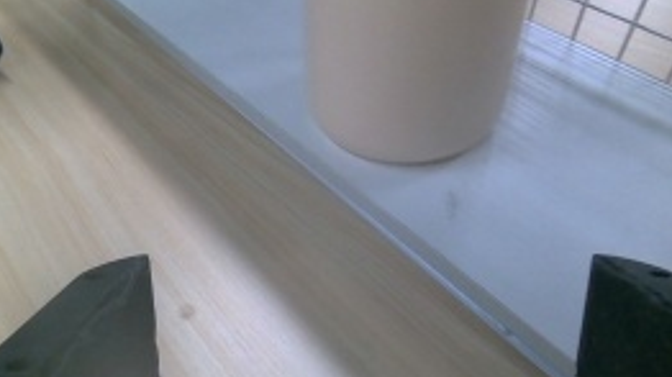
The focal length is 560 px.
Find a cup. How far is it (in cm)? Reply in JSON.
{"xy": [414, 39], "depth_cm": 17.9}
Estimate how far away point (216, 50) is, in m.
0.285
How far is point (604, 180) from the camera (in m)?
0.215
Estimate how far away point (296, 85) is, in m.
0.262
